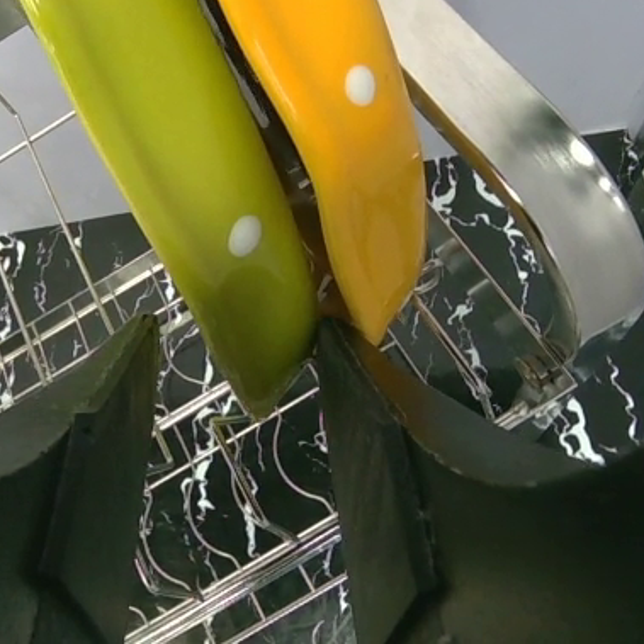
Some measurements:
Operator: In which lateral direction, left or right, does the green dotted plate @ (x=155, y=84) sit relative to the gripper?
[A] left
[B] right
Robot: A
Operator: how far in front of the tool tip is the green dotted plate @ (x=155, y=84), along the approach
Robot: 0.005 meters
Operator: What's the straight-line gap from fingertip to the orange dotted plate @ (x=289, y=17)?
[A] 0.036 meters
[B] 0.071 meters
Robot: B
